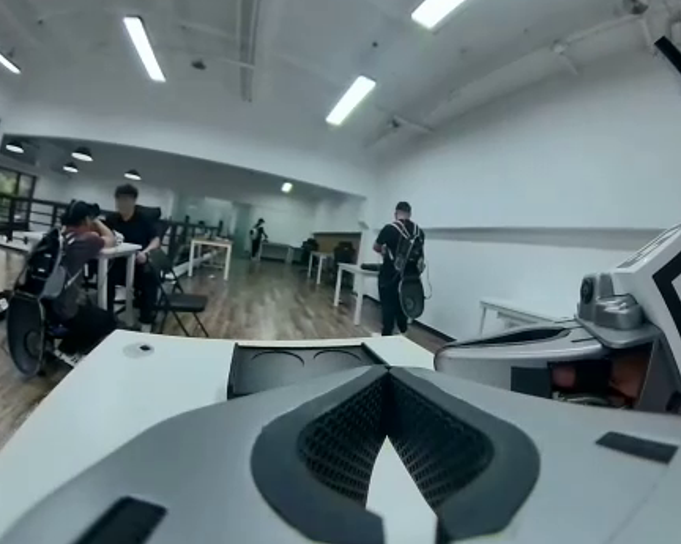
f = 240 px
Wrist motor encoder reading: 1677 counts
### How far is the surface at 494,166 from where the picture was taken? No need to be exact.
approx. 7 ft

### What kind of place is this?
A large indoor room with white walls

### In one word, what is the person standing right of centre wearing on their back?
Backpack

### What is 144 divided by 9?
144 divided by 9 is 16.

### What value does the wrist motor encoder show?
The wrist motor encoder shows 1677 counts.

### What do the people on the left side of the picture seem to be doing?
Sitting at a table

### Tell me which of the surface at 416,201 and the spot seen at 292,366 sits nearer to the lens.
the spot seen at 292,366

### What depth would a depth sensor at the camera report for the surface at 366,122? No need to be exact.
approx. 12 ft

